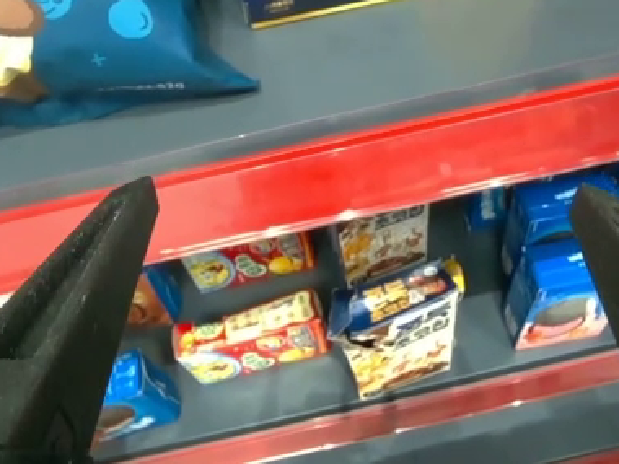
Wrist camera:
1. distance camera the surface at (x=347, y=43)
Use millimetres. Number only.
251
2. The red edge strip near (x=338, y=175) is how far from the camera? Use millimetres. Number only.
225
3. Compute the depth of the surface at (x=136, y=446) in camera coordinates. Use millimetres. Number only.
514
4. Quick check: how far is the surface at (x=0, y=214) from the surface at (x=298, y=438)? Use millimetres. Number only.
373
5. What distance is the surface at (x=0, y=214) from the camera at? Use millimetres. Number only.
224
6. i need the depth for the surface at (x=290, y=132)
Use millimetres. Number only.
223
